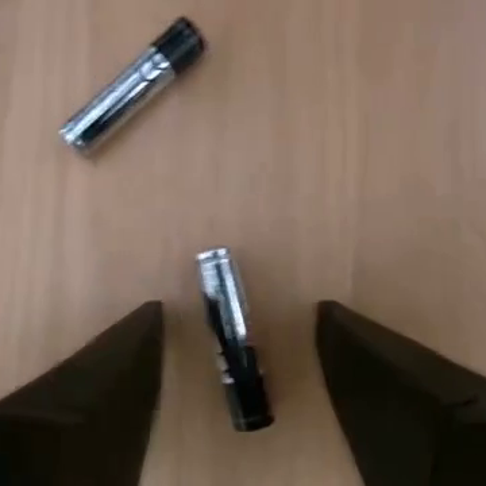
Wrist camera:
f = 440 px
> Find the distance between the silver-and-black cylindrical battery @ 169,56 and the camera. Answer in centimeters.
10.6 cm
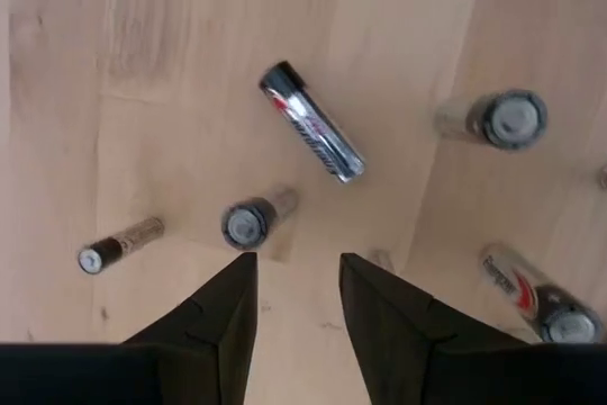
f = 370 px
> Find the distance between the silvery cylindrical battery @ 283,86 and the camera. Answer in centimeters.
12.8 cm
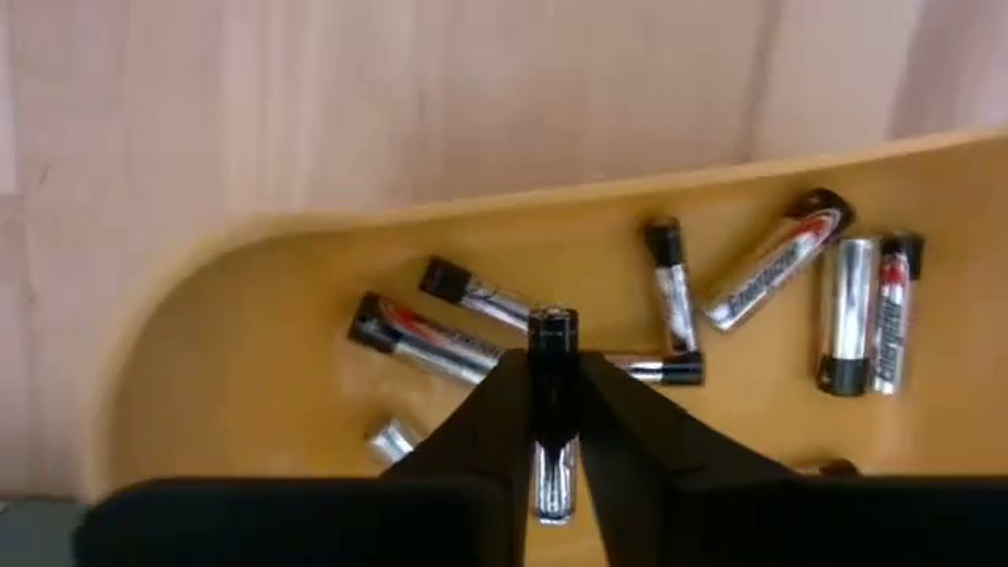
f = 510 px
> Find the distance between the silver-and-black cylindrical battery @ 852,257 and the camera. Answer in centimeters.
14.7 cm
